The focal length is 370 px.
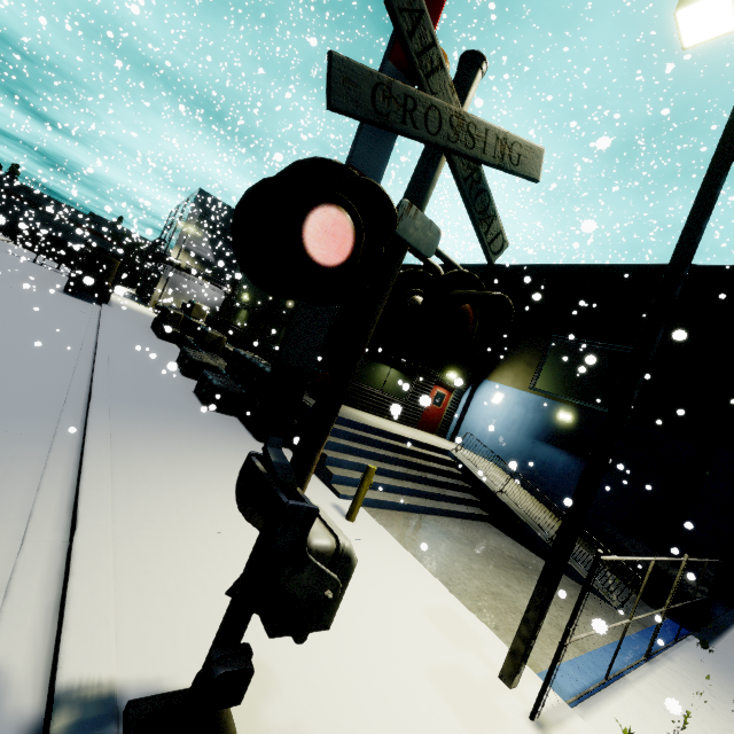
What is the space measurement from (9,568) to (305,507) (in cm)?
361

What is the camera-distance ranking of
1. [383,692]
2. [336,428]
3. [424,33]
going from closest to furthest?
[424,33], [383,692], [336,428]

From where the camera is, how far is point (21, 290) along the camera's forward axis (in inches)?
768

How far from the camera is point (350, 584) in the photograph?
5.23 meters

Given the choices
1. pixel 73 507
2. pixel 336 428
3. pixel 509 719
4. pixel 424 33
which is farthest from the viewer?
pixel 336 428

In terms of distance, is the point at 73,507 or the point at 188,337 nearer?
the point at 73,507

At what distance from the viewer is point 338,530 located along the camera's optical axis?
8.88 ft

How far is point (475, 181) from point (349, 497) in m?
7.39

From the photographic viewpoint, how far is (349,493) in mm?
8586

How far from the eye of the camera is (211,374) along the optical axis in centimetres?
1222

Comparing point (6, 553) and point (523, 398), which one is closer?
point (6, 553)

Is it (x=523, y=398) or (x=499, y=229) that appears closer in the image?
(x=499, y=229)

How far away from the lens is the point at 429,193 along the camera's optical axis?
252cm

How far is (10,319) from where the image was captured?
12883mm

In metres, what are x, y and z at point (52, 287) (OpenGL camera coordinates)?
(-22.60, 5.72, -26.34)

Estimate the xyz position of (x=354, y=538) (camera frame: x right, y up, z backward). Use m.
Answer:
(-0.22, -3.13, -6.71)

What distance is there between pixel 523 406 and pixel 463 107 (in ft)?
51.2

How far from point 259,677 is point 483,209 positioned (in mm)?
4371

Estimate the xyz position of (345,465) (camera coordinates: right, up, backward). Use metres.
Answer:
(-0.55, -2.55, -9.53)

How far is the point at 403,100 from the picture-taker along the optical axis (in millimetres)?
2154

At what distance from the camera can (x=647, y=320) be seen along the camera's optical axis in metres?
4.66

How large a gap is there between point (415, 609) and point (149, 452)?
17.2ft

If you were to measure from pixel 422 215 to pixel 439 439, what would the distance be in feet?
50.1
